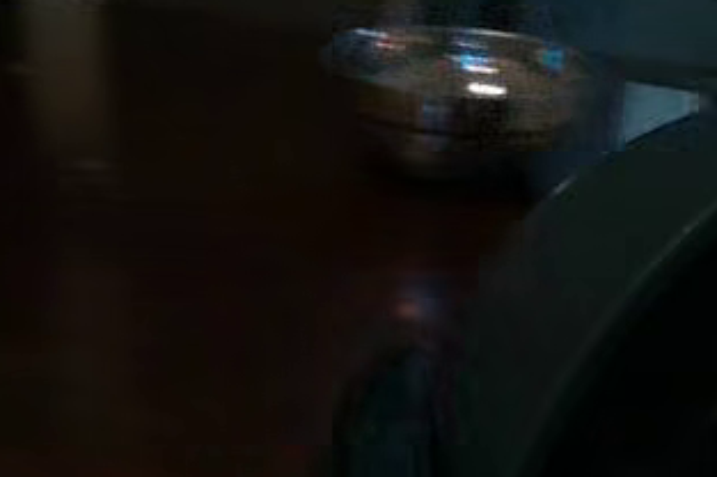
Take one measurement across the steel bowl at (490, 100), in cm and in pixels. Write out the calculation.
Physical size ≈ 12.4 cm
Edge pixels: (356, 100), (573, 100)
Size in the image = 573 - 356 = 217 px
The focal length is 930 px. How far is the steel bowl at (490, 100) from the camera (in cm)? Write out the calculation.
Depth = focal length · physical size / size in the image = 930 · 12.4 / 217 = 53.1 cm
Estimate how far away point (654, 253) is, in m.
0.066
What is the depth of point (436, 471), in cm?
7.8
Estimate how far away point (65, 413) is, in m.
0.351
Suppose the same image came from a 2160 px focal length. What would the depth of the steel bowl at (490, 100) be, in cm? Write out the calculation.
Depth = focal length · physical size / size in the image = 2160 · 12.4 / 217 = 123.4 cm
